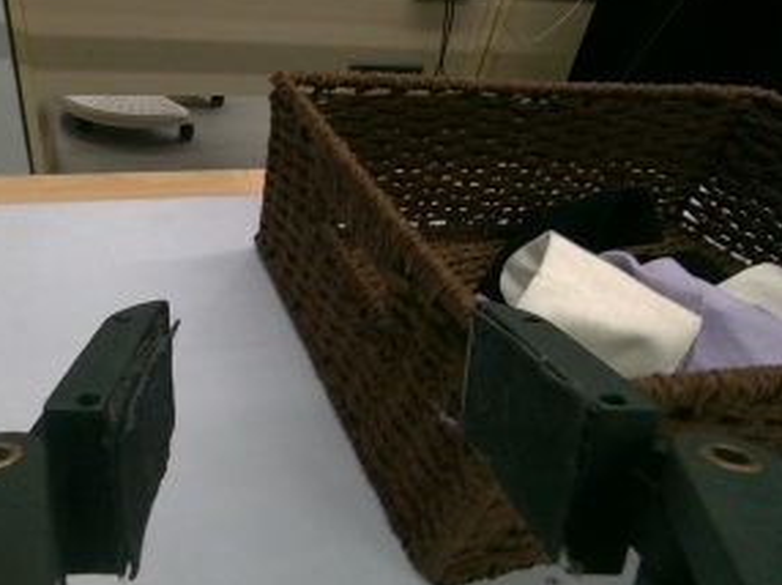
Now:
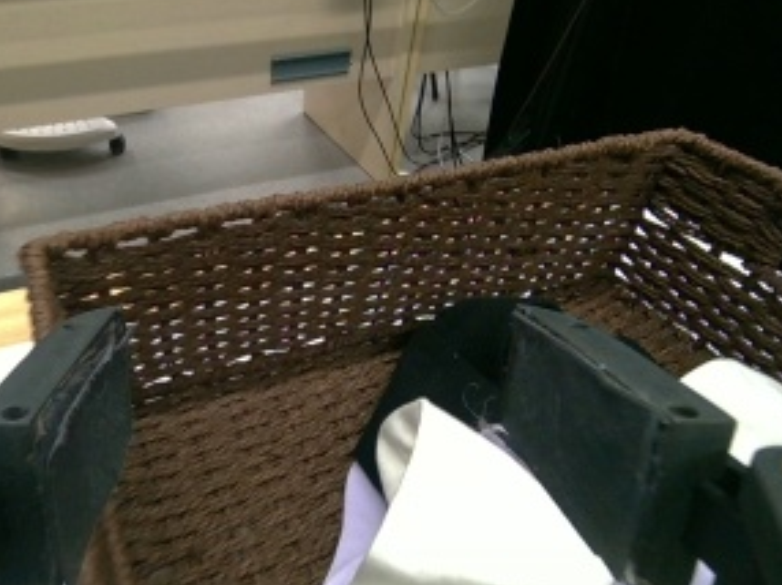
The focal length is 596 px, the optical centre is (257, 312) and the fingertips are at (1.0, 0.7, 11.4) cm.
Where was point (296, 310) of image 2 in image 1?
[435, 186]
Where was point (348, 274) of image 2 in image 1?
[480, 162]
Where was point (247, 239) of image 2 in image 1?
[421, 108]
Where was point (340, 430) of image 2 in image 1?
[463, 278]
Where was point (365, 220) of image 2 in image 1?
[505, 113]
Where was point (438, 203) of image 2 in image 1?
[561, 112]
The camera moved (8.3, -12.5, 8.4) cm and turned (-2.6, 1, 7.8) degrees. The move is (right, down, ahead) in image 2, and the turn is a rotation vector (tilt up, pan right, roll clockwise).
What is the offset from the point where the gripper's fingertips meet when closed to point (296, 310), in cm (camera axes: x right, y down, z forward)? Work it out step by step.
Same point in image 1: (435, 186)
Lens distortion: small
Corrected for the turn = (435, 186) rotated by (2.6, -1, -7.8) degrees = (405, 136)
Disparity in y = 136 - 310 = -174 px
Pixels from centre = 136 - 312 = -176 px
Depth = (focal length × move down - pixels from centre × move ahead) / disparity = (596 × (-12.5) - (-176) × 8.4) / (-174) = (-7450 - (-1478.4)) / (-174) = -5971.6 / (-174) = 34.3 cm
Right of the camera = (x - centre x) × depth / focal length = (296 - 257) × 34.3 / 596 = 2.2 cm
Down from the camera = (y - centre y) × depth / focal length = (310 - 312) × 34.3 / 596 = -0.1 cm
From the fingertips = (right, down, depth) - fingertips = (2.2, -0.1, 34.3) - (1.0, 0.7, 11.4) = (1.2, -0.8, 22.9) cm
Is that point where the fingertips would close? no
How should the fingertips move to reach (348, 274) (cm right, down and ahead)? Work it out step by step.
Same point in image 1: (480, 162)
Lens distortion: small
Corrected for the turn = (480, 162) rotated by (2.6, -1, -7.8) degrees = (447, 105)
Disparity in y = 105 - 274 = -169 px
Pixels from centre = 105 - 312 = -207 px
Depth = (focal length × move down - pixels from centre × move ahead) / disparity = (596 × (-12.5) - (-207) × 8.4) / (-169) = (-7450 - (-1738.8)) / (-169) = -5711.2 / (-169) = 33.8 cm
Right of the camera = (x - centre x) × depth / focal length = (348 - 257) × 33.8 / 596 = 5.2 cm
Down from the camera = (y - centre y) × depth / focal length = (274 - 312) × 33.8 / 596 = -2.2 cm
From the fingertips = (right, down, depth) - fingertips = (5.2, -2.2, 33.8) - (1.0, 0.7, 11.4) = (4.2, -2.9, 22.4) cm
Is that point where the fingertips would close? no
